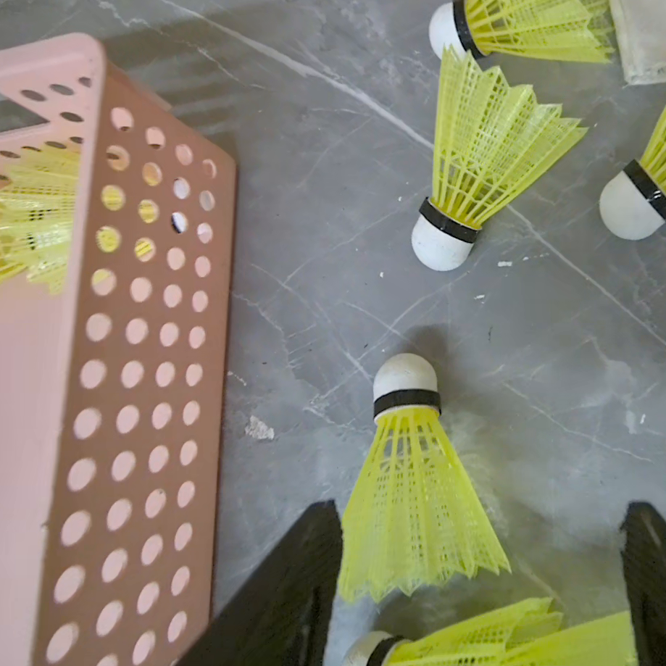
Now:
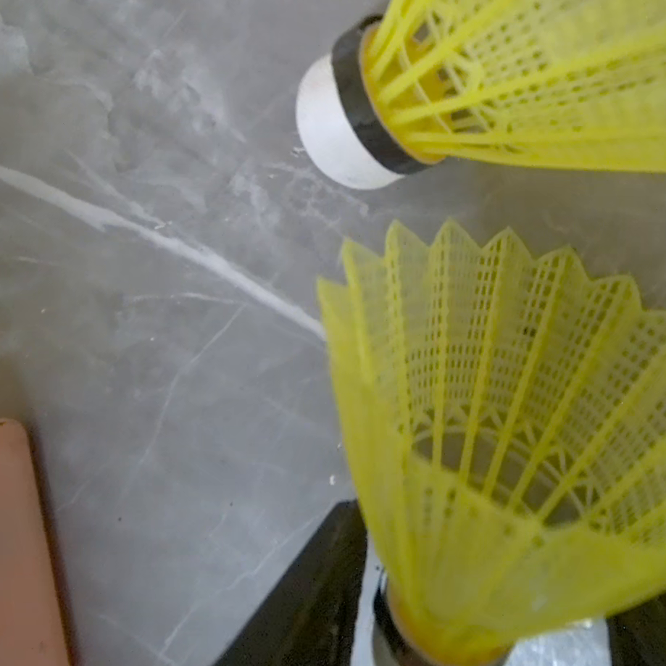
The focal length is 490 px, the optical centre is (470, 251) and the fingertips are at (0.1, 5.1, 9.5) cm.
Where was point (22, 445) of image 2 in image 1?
[237, 167]
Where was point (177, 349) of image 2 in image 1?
[332, 134]
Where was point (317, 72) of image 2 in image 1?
[443, 8]
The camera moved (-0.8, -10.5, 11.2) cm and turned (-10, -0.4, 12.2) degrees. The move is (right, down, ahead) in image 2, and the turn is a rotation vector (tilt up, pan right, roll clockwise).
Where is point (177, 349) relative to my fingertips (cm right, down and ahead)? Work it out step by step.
Match in image 1: (332, 134)
Lens distortion: small, but non-square pixels can throw off triangulation
Depth by eye ≈ 12.5 cm
Right of the camera ≈ -7.5 cm
Down from the camera ≈ 2.3 cm
From the fingertips = (right, down, depth) − fingertips = (-7.5, 2.3, 12.5) − (0.1, 5.1, 9.5) = (-7.6, -2.8, 3.0) cm
Between the fingers? no
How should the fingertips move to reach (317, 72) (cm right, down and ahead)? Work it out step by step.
Match in image 1: (443, 8)
Lens distortion: small, but non-square pixels can throw off triangulation
Depth by eye ≈ 8.9 cm
Right of the camera ≈ -2.8 cm
Down from the camera ≈ -3.0 cm
From the fingertips = (right, down, depth) − fingertips = (-2.8, -3.0, 8.9) − (0.1, 5.1, 9.5) = (-2.9, -8.1, -0.6) cm
Between the fingers? no
